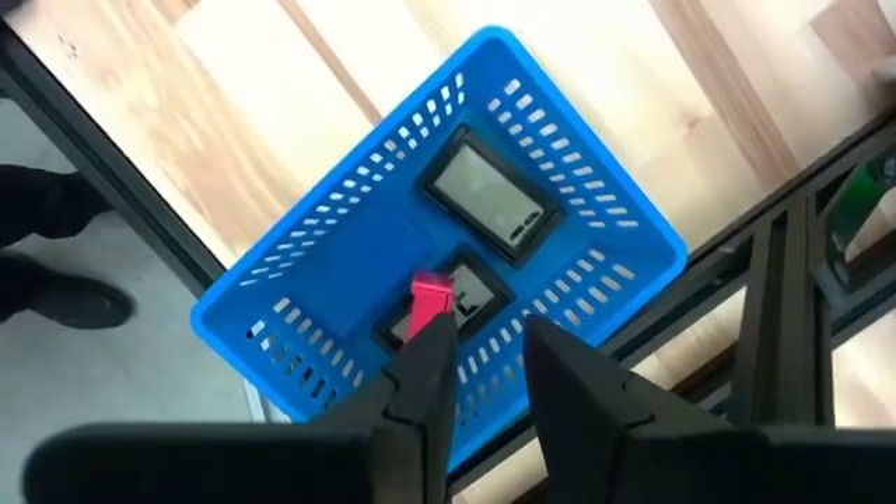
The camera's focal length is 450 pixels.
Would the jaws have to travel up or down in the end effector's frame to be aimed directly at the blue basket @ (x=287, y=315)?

down

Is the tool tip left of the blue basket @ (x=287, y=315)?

no

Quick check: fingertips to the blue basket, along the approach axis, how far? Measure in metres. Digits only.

0.088

